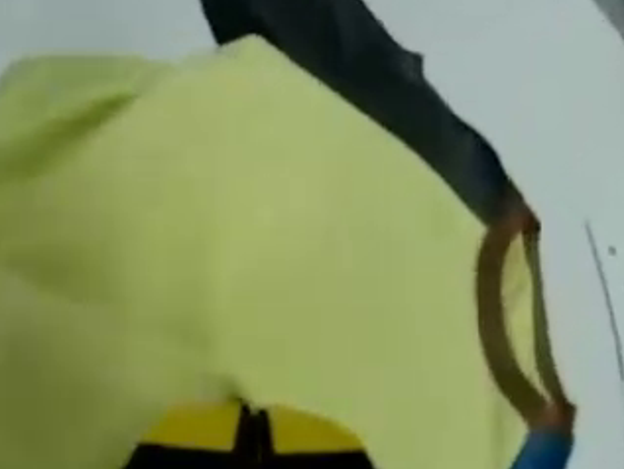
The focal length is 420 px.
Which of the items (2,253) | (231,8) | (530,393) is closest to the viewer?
(2,253)

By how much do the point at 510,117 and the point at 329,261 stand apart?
0.729ft

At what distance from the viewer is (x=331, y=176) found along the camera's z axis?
0.204 m

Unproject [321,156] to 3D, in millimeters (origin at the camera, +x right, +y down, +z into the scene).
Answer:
(5, -39, 206)

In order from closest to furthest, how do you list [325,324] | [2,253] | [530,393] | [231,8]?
[2,253] < [325,324] < [530,393] < [231,8]

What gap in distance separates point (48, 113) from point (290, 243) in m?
0.123

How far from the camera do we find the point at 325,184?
0.658ft

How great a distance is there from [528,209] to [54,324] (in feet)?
0.891

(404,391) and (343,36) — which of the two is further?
(343,36)

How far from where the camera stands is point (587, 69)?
450mm

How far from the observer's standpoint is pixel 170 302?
0.494 feet

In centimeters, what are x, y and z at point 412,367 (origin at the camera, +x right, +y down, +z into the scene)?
(4.7, 6.1, 18.1)

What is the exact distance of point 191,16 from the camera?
231 mm

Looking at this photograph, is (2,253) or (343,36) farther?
(343,36)

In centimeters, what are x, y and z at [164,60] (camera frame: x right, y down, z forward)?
(-8.0, -9.8, 20.6)

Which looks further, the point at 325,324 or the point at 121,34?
the point at 121,34

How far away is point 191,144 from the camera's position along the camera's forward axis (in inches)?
6.58

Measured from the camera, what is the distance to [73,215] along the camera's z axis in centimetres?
13.9

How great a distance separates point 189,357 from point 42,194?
3.39 inches

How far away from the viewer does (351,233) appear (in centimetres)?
19.6

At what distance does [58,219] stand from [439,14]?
360 millimetres

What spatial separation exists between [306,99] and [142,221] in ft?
0.369

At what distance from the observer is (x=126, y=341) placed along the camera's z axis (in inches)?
5.48
